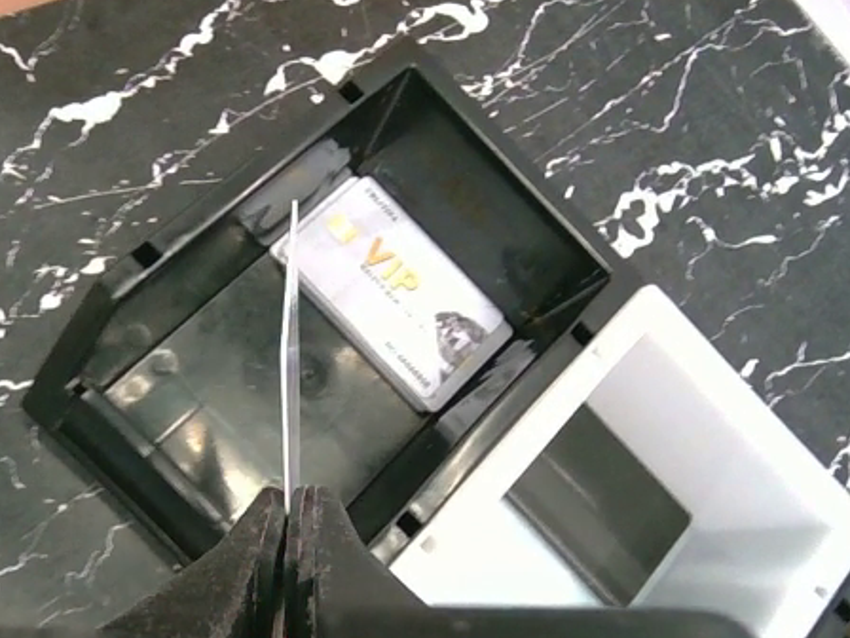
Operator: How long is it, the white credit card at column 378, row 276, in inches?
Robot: 3.7
